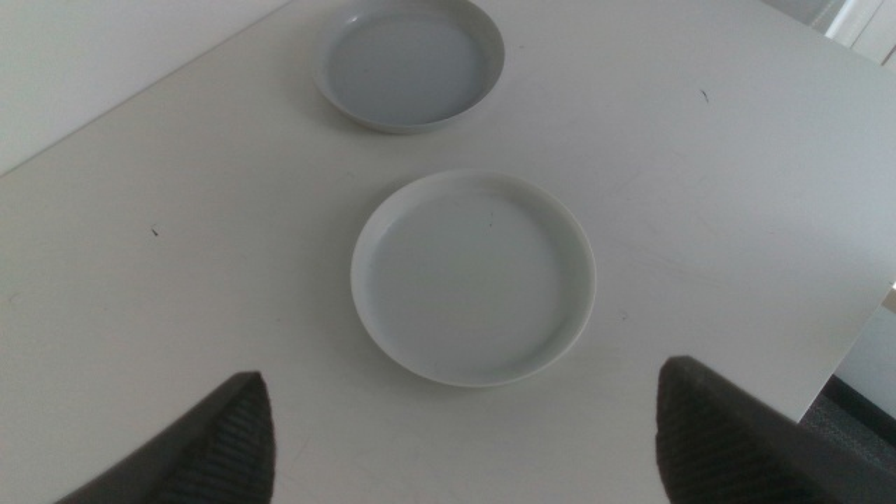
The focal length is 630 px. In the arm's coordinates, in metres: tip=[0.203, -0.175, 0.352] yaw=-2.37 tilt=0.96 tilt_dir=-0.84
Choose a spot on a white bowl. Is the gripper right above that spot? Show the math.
White bowl: pixel (473, 275)
Where the gripper would land: below the picture
Error right in the picture ≈ 0.029 m
Error up in the picture ≈ 0.228 m
Picture right, in the arm's axes = (cos(yaw), sin(yaw)) = (cos(-2.37), sin(-2.37)) = (-0.717, -0.697)
Picture up, in the arm's axes = (-sin(yaw), cos(yaw)) = (0.697, -0.717)
Move = error right * picture right + error up * picture up = 0.029 * (-0.717, -0.697) + 0.228 * (0.697, -0.717) = (0.138, -0.184) m
Goal = tip + move = (0.203, -0.175) + (0.138, -0.184) = (0.341, -0.359) m
Distance to move = sqrt(0.138^2 + (-0.184)^2) = 0.230 m
Lined up (within 0.02 m)? 0.230 >= 0.02, so no
